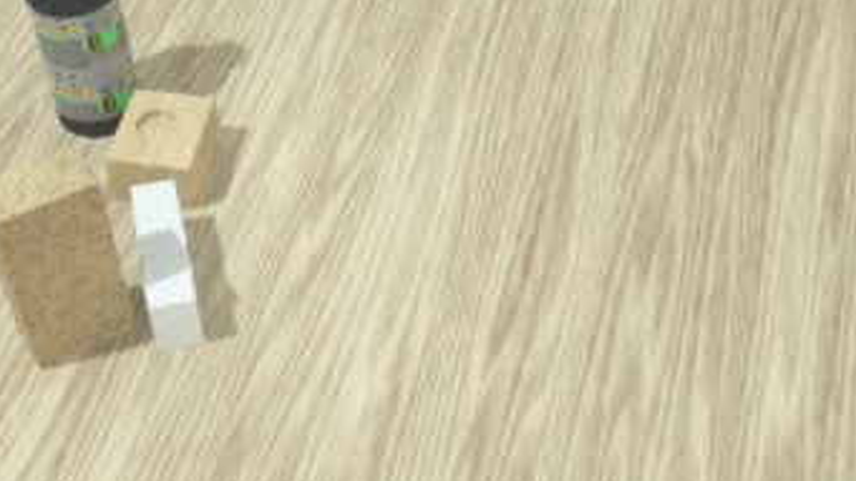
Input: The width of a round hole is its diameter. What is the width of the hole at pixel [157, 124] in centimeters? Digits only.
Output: 2.7
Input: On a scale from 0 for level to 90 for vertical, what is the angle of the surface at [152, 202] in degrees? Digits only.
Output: 0
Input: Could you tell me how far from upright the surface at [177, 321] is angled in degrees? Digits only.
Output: 0
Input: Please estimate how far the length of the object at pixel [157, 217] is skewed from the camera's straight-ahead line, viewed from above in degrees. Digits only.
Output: 13
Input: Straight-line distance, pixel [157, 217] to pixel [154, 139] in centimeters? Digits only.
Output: 7.4
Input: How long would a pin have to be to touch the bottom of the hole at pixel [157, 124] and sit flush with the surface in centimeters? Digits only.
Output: 0.5
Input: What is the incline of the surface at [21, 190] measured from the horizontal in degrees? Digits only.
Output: 0
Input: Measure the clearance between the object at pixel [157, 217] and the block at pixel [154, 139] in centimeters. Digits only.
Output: 1.4
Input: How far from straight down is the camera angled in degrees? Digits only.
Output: 43
